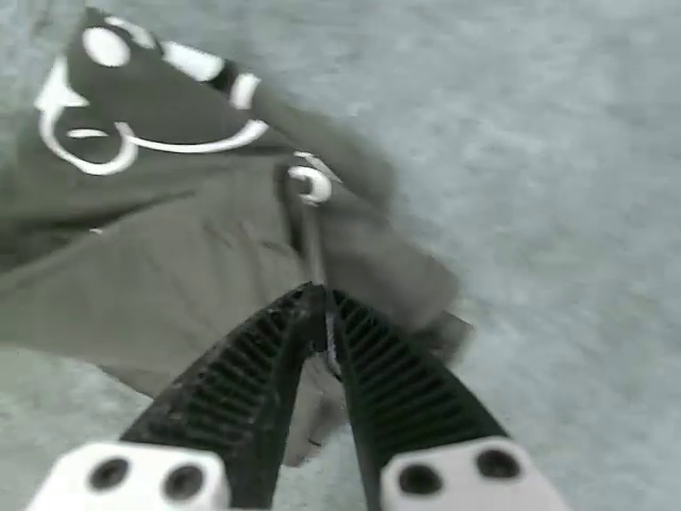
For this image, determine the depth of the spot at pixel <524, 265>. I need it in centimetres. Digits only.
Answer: 21.8
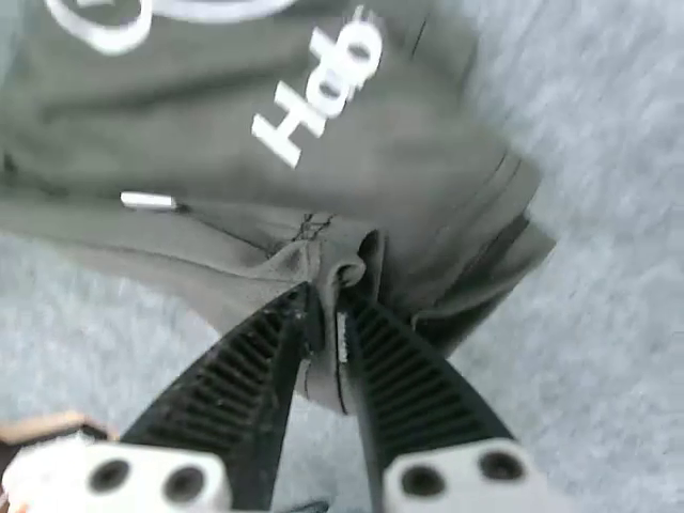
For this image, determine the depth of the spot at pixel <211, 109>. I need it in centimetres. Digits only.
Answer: 17.5
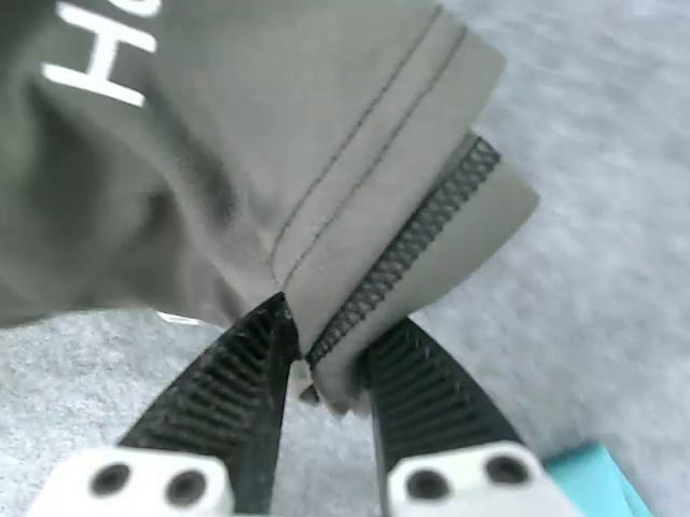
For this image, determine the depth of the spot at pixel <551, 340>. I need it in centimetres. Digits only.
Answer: 22.4
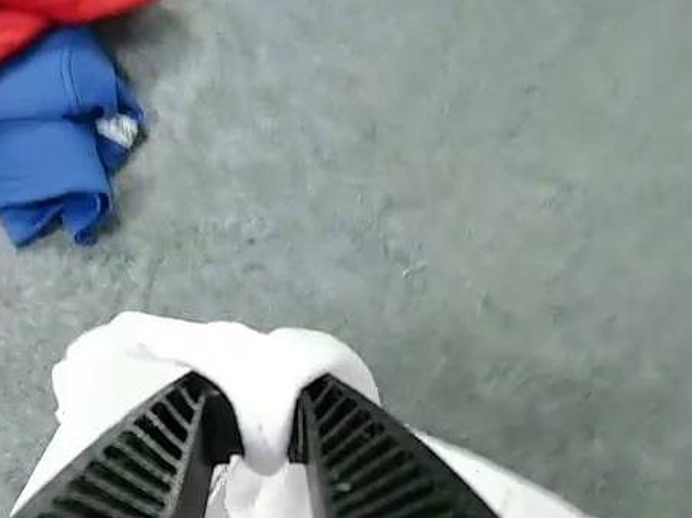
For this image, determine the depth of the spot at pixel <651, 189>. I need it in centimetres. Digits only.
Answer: 35.1
